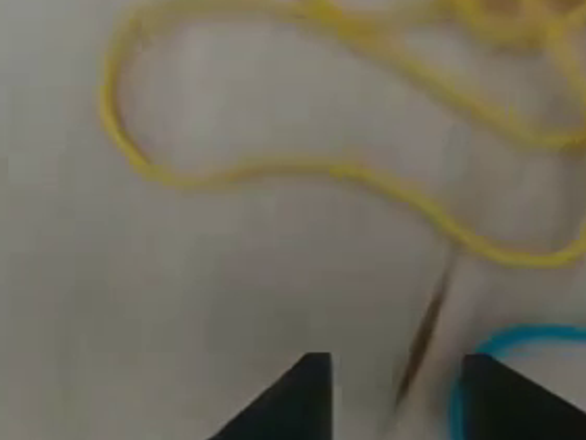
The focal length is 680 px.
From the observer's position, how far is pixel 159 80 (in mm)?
107

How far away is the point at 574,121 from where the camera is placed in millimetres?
105

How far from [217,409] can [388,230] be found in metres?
0.04

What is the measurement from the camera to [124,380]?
0.365 feet

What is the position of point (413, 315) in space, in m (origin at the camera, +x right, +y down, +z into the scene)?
(0.020, 0.016, 0.108)

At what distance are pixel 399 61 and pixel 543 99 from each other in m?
0.02

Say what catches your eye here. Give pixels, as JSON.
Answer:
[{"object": "yellow band", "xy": [478, 30]}]

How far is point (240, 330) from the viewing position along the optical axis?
110 mm

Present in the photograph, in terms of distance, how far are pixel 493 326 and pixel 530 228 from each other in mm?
17

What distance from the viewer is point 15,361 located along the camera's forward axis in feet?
0.37

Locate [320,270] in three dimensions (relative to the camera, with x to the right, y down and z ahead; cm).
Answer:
(0.4, 0.8, 10.8)

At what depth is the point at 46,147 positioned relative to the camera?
0.357 feet

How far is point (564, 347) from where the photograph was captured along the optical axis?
0.353 feet

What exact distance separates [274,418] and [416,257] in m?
0.04

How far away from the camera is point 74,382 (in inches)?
4.39
